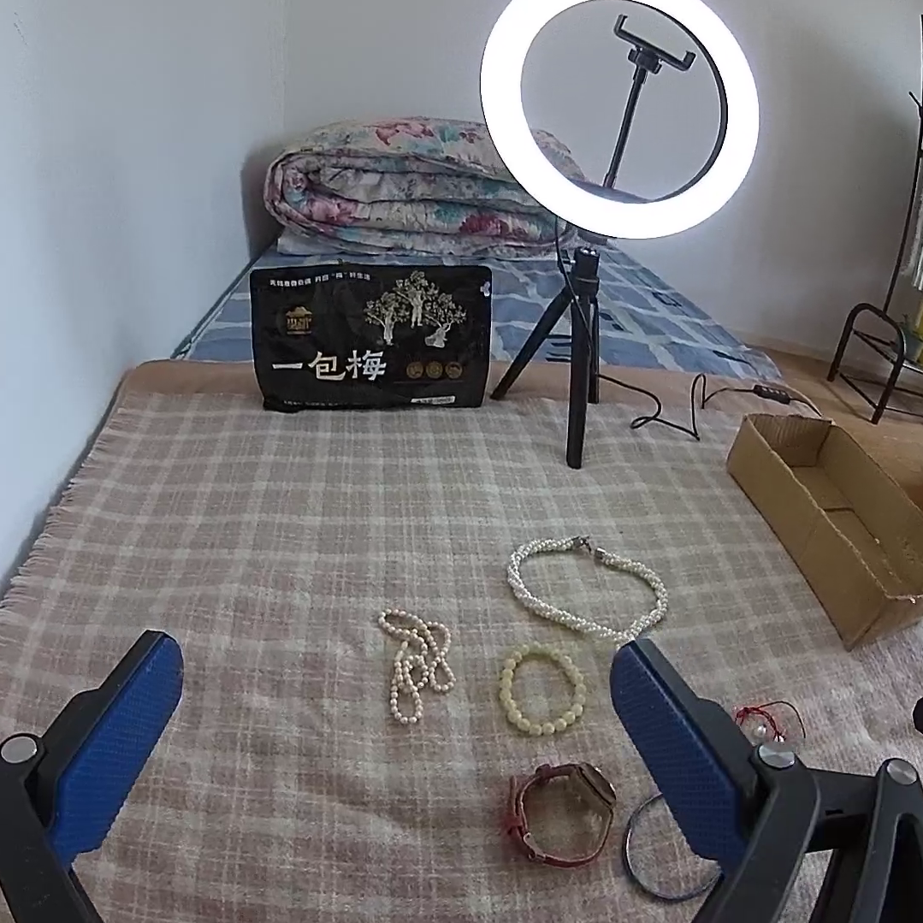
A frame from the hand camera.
deeper object, the tripod at (576, 296) vs the plaid blanket at (301, 852): The tripod
the black printed bag length estimate: 0.233 m
3D distance between the plaid blanket at (301, 852) and the tripod at (576, 296): 0.478 m
the black printed bag-the brown leather watch closer to camera: The brown leather watch
the brown leather watch at (595, 790) → the black printed bag at (339, 335) length: 0.435 m
